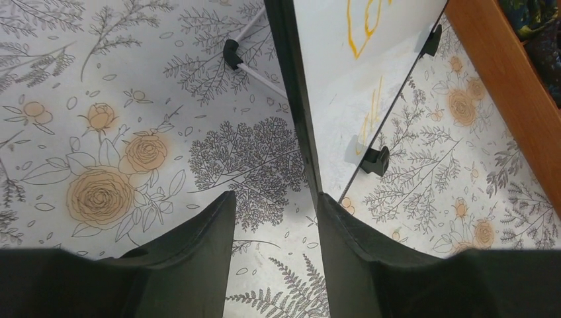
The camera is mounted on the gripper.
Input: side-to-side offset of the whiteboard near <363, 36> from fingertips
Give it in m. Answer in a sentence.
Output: To be in line with the whiteboard near <363, 36>, the fingertips should slide 0.04m right.
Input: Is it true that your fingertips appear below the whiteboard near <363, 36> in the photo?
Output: Yes.
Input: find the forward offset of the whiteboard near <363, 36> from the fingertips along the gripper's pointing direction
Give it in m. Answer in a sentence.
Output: Moving straight along its axis, the tool tip reaches the level of the whiteboard near <363, 36> after 0.04m.
